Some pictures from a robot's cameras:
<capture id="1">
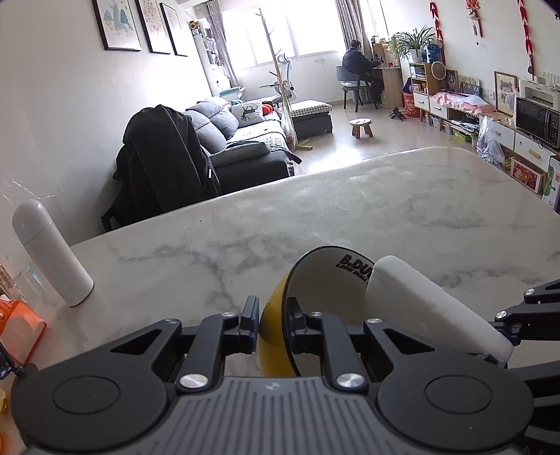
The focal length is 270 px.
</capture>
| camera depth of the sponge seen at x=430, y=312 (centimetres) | 12.0 |
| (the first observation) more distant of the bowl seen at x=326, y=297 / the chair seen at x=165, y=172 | chair |
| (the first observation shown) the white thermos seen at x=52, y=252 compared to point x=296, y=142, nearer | white thermos seen at x=52, y=252 |
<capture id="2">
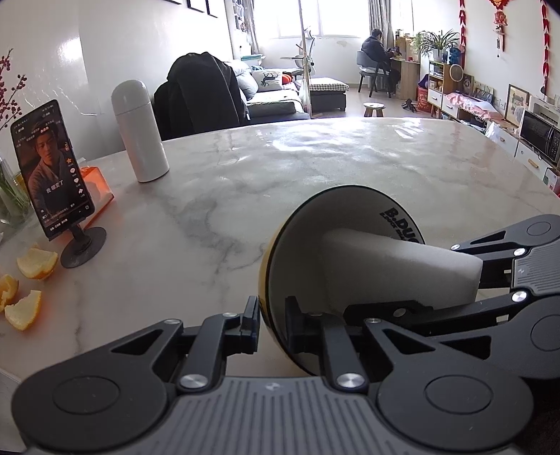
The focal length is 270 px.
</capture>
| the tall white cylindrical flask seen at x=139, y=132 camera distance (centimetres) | 37.2 |
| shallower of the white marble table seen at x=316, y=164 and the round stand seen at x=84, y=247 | round stand |
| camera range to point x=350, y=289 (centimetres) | 15.0 |
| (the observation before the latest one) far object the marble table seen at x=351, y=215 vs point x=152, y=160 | point x=152, y=160 |
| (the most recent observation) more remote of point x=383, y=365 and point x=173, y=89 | point x=173, y=89 |
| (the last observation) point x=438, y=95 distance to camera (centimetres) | 265.6 |
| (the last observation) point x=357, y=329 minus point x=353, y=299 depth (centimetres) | -5.6 |
